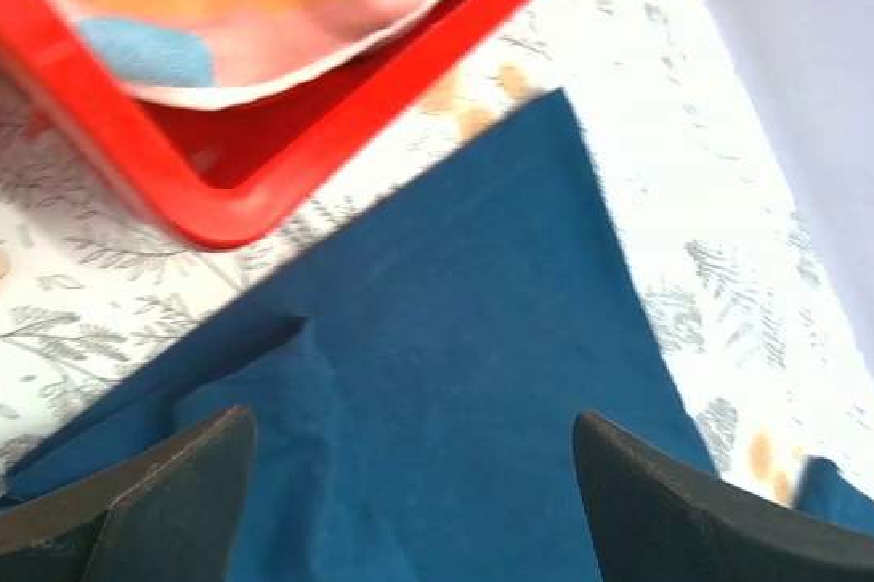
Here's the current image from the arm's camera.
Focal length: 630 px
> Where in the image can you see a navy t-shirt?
<459, 359>
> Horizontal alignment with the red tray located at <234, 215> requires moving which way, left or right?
Left.
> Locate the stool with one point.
Stool not found.
